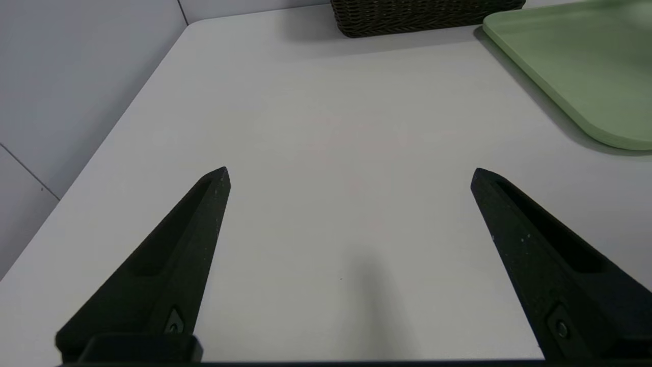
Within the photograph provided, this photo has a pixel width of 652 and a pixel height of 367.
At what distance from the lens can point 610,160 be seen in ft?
0.763

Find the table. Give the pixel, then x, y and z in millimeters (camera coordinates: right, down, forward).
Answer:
[330, 127], at (5, -53, 299)

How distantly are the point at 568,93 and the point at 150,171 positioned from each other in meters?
0.378

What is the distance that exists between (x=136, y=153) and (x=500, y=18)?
0.440 metres

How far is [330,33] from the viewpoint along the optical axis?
454mm

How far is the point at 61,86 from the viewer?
303 mm

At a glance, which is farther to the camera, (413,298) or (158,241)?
(413,298)

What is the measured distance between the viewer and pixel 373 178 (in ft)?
0.813

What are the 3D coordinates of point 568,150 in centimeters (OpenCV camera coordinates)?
(18.3, -2.7, 24.5)

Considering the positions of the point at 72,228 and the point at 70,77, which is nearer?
the point at 72,228

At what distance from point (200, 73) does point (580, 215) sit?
0.411 metres

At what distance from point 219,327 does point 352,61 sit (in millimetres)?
319

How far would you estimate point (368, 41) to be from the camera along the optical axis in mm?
424

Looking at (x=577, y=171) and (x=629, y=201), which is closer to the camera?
(x=629, y=201)

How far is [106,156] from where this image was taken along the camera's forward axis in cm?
30.9

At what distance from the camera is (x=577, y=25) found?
38.3 cm

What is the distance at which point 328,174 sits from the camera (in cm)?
25.6

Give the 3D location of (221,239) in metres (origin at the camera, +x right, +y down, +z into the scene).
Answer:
(-0.070, 0.036, 0.222)
